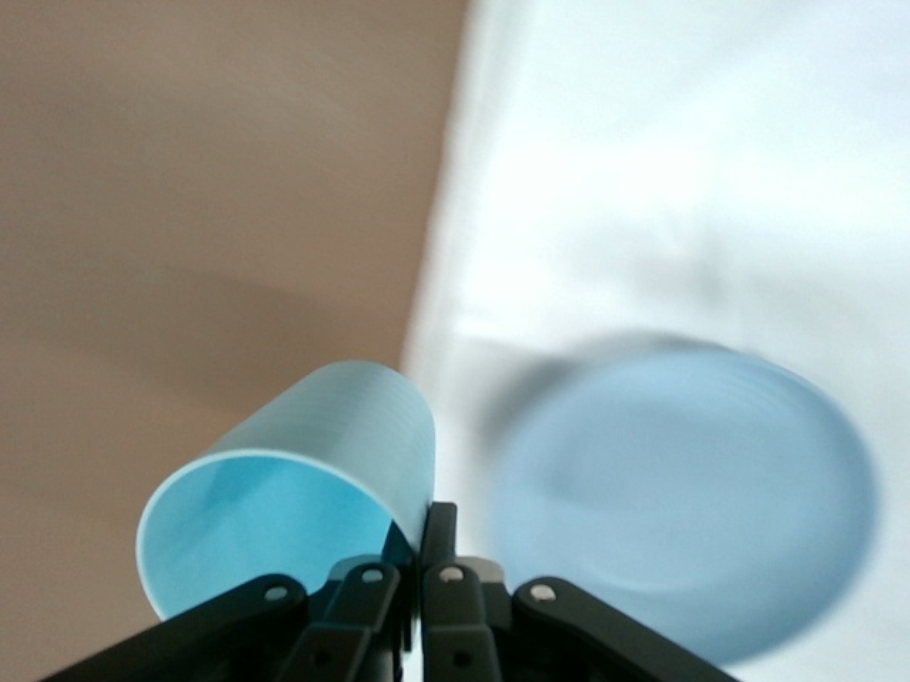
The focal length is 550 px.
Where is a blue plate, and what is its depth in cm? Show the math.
Location: (683, 498)
Edge pixels: (521, 424), (862, 562)
Apparent size = √((862 - 521)² + (562 - 424)²) = 368 px
Physical size ≈ 19.1 cm
Depth = focal length × physical size / apparent size = 550 × 19.1 / 368 = 28.5 cm
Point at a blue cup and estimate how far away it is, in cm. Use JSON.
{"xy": [300, 476], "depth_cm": 19.9}
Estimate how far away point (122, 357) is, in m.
0.316
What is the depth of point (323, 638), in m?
0.090
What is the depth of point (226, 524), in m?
0.161
